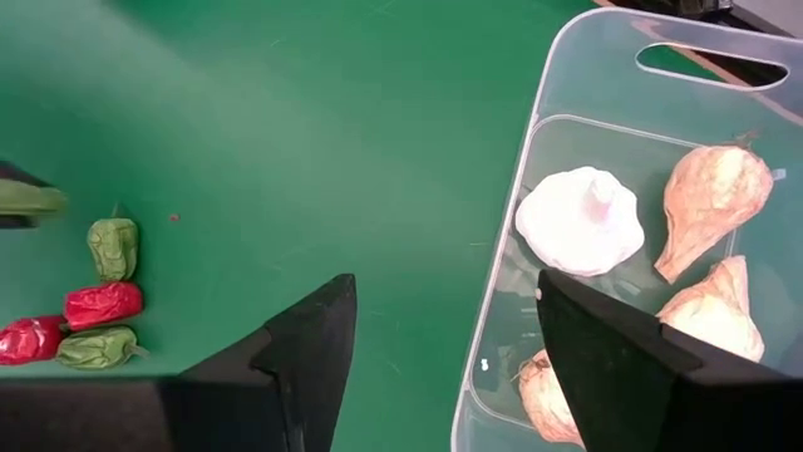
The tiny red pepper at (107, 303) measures 2 centimetres across.
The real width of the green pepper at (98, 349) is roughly 2 centimetres.
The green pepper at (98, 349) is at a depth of 22 centimetres.
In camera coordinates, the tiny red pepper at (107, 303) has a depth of 22 centimetres.
